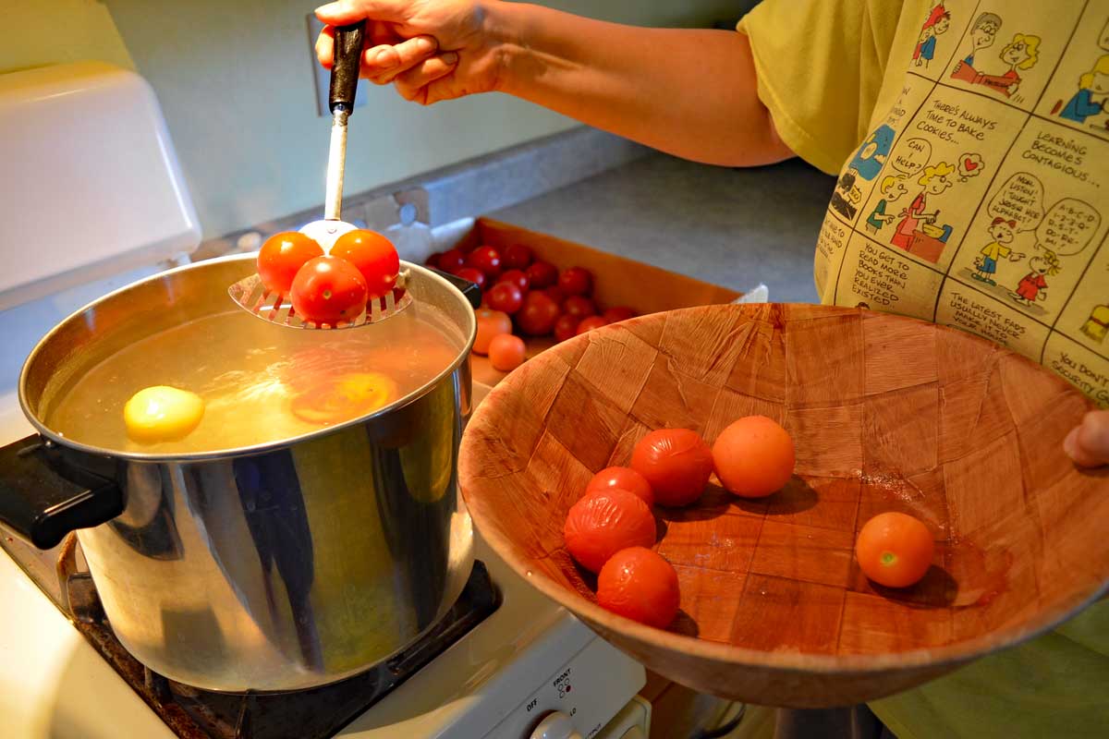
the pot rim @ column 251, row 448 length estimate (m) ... 0.251
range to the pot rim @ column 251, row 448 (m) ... 0.645
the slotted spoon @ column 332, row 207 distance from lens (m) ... 0.876
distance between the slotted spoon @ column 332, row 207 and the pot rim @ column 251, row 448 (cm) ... 28.2
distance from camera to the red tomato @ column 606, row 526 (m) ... 0.740
